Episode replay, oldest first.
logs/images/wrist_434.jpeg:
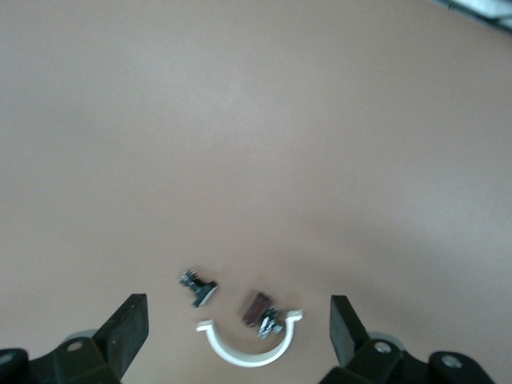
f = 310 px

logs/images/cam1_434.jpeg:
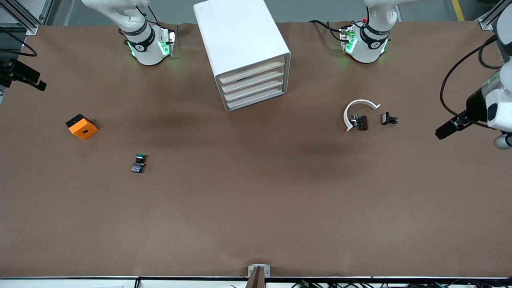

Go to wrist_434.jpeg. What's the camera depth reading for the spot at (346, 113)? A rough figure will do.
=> About 53 centimeters
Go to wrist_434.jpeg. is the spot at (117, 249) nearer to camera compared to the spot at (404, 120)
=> No
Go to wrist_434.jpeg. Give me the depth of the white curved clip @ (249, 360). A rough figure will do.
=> About 59 centimeters
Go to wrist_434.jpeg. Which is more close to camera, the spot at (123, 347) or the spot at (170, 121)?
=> The spot at (123, 347)
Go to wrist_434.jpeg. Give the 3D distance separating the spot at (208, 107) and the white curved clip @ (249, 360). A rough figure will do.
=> About 48 centimeters
